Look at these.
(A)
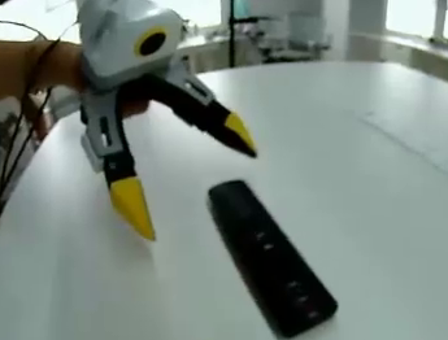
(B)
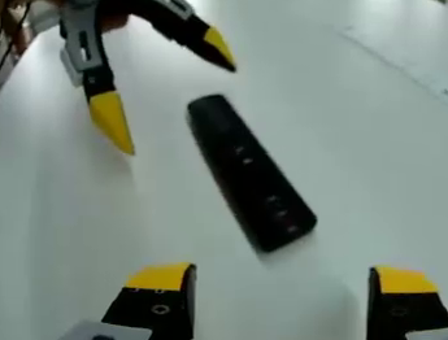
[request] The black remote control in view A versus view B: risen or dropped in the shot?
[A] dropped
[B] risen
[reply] [A]
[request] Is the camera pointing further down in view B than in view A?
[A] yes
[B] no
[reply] [A]
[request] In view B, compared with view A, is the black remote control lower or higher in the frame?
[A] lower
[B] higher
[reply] [B]
